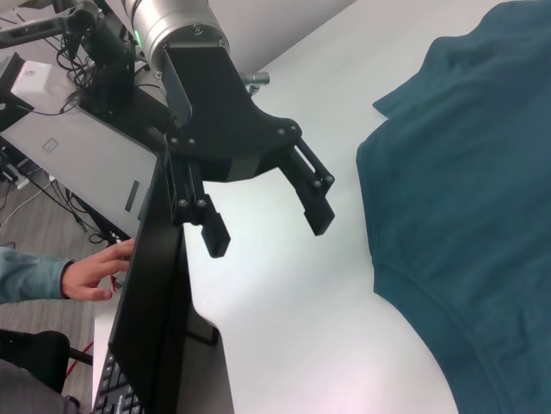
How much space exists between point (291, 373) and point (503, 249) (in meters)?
0.171

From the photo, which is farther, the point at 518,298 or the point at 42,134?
the point at 42,134

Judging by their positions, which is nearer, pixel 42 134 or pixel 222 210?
pixel 222 210

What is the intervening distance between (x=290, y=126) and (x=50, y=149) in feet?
3.654

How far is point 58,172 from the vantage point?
1.291 metres

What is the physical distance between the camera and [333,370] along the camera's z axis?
1.191 ft

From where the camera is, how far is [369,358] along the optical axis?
1.164 ft

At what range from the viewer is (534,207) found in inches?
14.13

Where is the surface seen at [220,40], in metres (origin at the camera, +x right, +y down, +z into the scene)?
(-0.039, -0.108, 0.336)

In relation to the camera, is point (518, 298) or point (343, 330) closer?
point (518, 298)

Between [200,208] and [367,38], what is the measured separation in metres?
0.489

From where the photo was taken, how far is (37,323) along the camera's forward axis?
6.629ft

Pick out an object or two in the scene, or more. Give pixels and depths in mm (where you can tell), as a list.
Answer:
- dark monitor (155, 327)
- shirt (482, 216): 377 mm

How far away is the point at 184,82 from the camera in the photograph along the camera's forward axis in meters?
0.298

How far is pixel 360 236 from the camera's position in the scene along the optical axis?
0.434 m

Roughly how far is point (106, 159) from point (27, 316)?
1.104m

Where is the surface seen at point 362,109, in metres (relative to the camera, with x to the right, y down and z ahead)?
(0.088, -0.108, 0.564)

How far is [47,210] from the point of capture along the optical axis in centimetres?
267.6
